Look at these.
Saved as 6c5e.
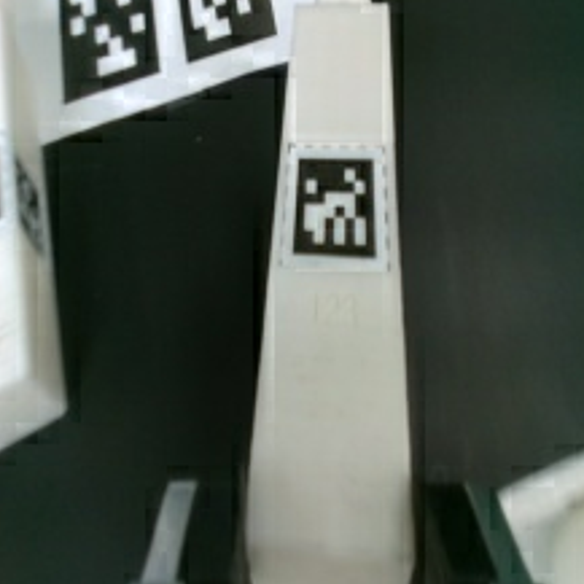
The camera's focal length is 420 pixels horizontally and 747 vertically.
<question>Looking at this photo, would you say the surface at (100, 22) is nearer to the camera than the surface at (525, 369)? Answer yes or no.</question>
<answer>no</answer>
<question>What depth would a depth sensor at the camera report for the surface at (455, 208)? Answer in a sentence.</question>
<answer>I'd say 20.7 centimeters.</answer>
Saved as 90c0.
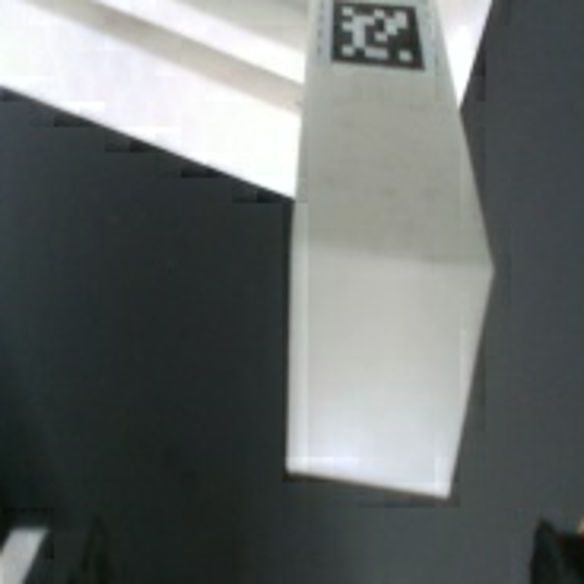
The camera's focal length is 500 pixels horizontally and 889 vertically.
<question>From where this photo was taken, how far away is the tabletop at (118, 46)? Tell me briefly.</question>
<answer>Approximately 17.8 centimeters.</answer>
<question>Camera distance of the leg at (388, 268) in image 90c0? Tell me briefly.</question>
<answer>About 7.7 centimeters from the camera.</answer>
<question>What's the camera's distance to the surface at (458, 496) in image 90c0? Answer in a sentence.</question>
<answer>The camera is 31.2 centimeters from the surface at (458, 496) in image 90c0.</answer>
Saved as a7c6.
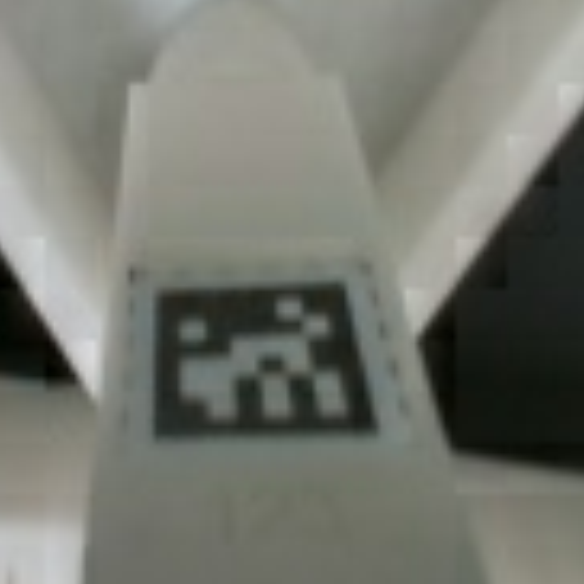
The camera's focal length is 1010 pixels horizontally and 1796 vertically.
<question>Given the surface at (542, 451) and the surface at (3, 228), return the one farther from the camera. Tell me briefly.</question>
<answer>the surface at (542, 451)</answer>
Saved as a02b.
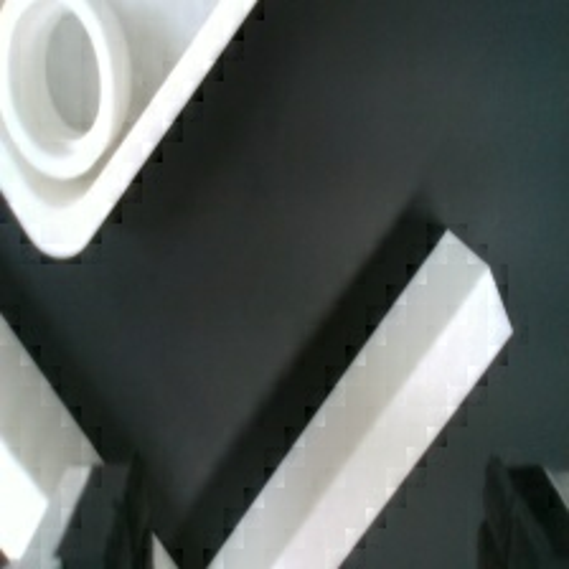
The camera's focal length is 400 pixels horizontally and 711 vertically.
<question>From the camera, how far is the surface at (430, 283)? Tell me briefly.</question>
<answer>Around 16.8 centimeters.</answer>
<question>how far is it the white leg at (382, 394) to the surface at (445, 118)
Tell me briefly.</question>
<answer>approx 7.0 centimeters</answer>
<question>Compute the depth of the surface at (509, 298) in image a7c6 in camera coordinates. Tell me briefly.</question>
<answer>Depth: 19.1 centimeters.</answer>
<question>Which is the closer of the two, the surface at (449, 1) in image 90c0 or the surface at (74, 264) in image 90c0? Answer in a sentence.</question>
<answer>The surface at (449, 1) in image 90c0 is closer.</answer>
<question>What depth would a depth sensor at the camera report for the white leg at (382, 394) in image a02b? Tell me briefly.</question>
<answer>Depth: 16.1 centimeters.</answer>
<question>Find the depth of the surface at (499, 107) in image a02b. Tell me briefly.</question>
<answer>17.0 centimeters.</answer>
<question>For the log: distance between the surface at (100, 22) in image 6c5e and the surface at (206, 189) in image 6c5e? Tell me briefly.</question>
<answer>8.1 centimeters or so.</answer>
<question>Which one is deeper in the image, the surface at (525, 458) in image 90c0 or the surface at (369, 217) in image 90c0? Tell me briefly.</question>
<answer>the surface at (525, 458) in image 90c0</answer>
